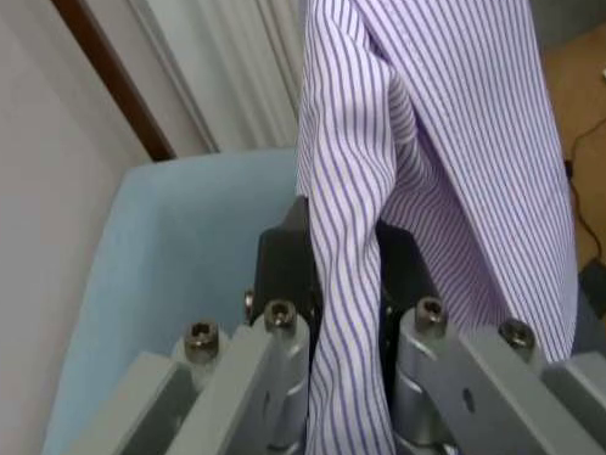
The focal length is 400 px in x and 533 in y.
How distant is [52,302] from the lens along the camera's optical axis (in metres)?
0.567

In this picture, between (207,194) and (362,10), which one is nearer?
(362,10)

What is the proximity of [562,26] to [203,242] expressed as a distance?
1656 mm

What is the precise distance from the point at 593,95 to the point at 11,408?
169.4 cm

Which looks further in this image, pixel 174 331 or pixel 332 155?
pixel 174 331

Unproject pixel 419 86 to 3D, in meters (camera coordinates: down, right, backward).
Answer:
(-0.034, 0.038, -0.130)

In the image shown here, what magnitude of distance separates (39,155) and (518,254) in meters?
0.680

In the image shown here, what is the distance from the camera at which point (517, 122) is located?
15.0cm

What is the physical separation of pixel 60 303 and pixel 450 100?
62.1cm

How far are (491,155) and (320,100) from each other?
6.7 cm

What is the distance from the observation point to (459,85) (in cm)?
13.6

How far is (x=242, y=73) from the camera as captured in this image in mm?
1188

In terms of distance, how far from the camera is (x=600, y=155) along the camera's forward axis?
1.251 metres

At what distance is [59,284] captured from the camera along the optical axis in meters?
0.585

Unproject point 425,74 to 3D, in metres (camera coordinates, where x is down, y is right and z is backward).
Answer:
(-0.038, 0.040, -0.131)

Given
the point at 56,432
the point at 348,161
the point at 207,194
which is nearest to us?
the point at 348,161

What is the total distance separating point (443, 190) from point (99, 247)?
648 millimetres

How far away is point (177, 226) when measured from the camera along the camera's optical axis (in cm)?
72.2

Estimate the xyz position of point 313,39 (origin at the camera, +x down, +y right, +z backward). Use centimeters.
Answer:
(-4.6, 0.3, -12.9)

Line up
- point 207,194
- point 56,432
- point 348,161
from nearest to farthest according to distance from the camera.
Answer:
point 348,161 < point 56,432 < point 207,194

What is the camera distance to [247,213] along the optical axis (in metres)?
0.709

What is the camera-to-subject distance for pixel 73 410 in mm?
506
